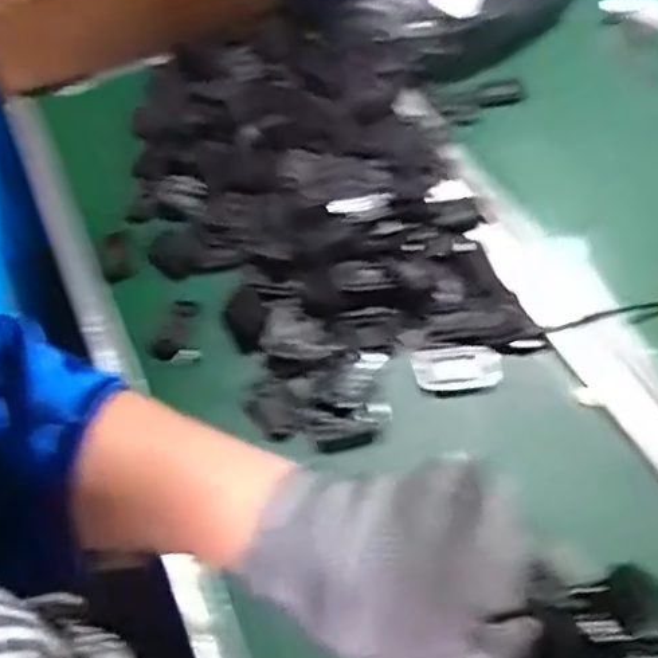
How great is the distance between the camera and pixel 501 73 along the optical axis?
0.664 meters

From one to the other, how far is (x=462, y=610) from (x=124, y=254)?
1.248 ft

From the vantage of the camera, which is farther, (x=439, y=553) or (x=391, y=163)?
(x=391, y=163)

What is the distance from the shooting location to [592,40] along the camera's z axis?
2.178 ft

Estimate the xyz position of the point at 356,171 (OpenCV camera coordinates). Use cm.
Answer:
(2.0, -11.7, 58.8)

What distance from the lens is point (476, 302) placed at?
0.524 m

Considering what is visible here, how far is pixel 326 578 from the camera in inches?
11.61

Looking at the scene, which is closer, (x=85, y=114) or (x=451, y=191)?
(x=451, y=191)

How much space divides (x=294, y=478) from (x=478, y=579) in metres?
0.085

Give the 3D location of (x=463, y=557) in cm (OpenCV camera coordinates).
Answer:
(4.4, 7.5, 27.6)

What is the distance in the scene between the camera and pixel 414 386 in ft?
1.650

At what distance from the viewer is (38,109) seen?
671 mm

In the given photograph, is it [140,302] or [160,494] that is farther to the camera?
[140,302]

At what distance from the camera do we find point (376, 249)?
21.46 inches

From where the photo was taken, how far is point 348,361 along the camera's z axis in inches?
20.07

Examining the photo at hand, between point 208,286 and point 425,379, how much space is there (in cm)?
16.0

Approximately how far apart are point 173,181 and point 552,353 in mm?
298

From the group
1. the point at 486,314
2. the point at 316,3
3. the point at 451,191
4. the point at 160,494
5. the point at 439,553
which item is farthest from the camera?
the point at 316,3

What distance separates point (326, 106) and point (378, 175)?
85mm

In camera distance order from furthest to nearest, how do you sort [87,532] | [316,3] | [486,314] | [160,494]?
[316,3] → [486,314] → [87,532] → [160,494]

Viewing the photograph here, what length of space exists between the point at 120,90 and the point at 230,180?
17.8 cm

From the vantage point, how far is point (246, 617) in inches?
16.32

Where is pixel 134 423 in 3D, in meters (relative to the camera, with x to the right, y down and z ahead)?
(-0.086, 0.041, 0.360)
